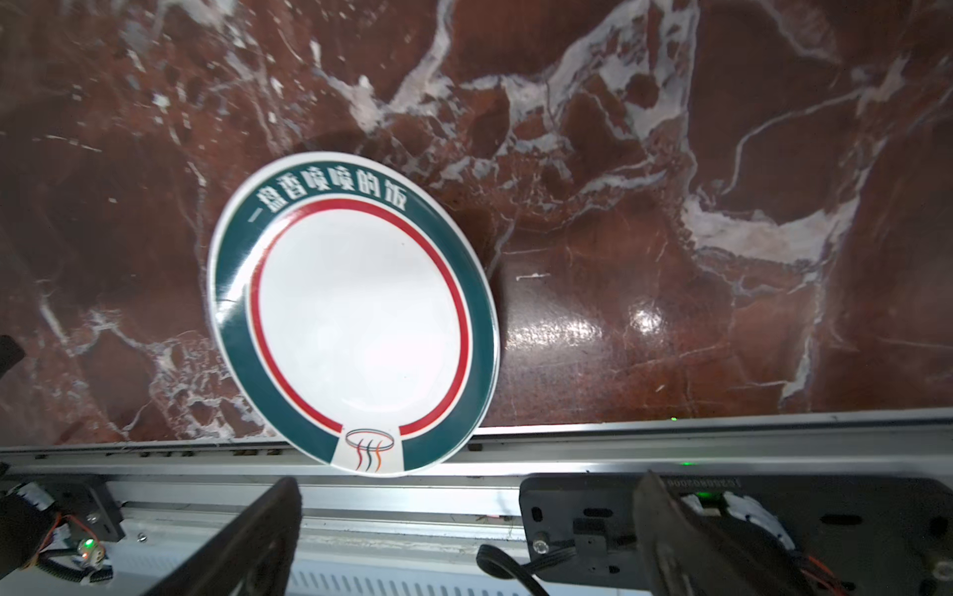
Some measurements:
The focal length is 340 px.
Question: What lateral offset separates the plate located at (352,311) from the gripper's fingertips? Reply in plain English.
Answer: 72mm to the left, more or less.

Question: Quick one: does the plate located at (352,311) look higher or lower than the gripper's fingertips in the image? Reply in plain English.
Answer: In the image, the plate located at (352,311) appears higher than the gripper's fingertips.

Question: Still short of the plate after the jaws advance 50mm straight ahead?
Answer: Yes.

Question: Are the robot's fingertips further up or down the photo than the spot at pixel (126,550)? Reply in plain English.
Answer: In the photo, the robot's fingertips appear further up.

